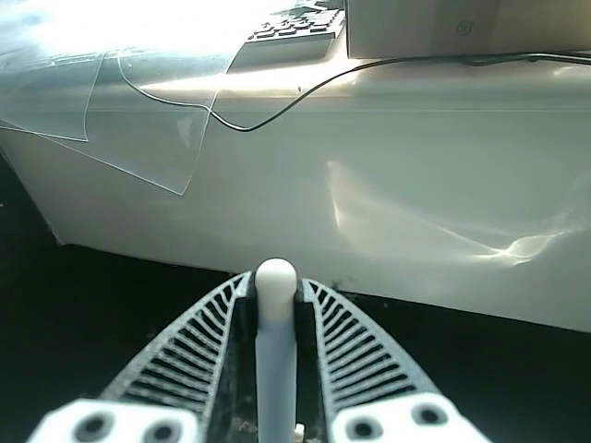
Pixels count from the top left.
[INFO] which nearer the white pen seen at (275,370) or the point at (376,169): the white pen seen at (275,370)
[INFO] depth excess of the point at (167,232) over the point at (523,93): 10.7 inches
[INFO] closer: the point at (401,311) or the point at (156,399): the point at (156,399)
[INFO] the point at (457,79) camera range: 11.9 inches
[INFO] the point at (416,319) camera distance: 19.3 inches
